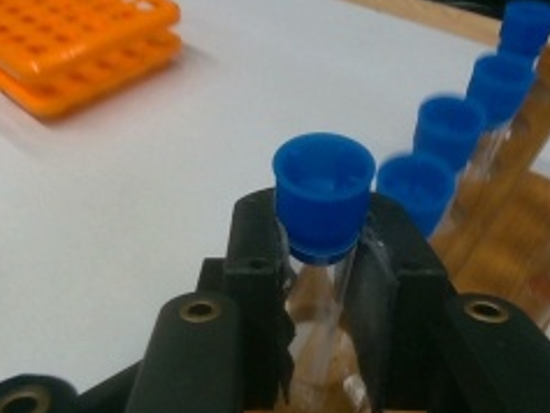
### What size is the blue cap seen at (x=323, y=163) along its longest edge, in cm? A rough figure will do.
2

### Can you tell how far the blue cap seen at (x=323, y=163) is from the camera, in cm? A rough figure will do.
8

